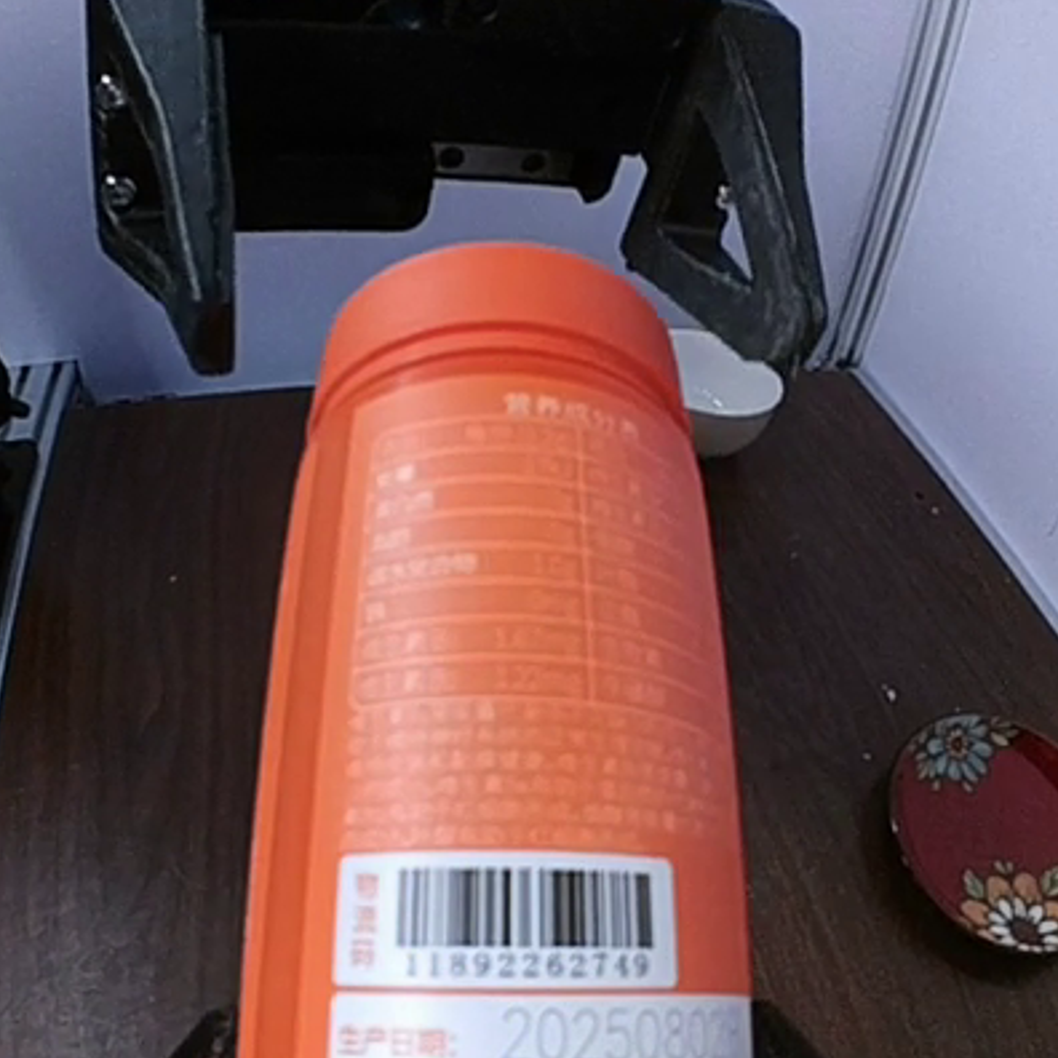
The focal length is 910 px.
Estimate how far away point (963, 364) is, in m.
0.690
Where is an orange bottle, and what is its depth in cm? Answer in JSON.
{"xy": [498, 936], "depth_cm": 6.5}
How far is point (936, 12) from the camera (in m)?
0.605
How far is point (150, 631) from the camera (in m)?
0.511
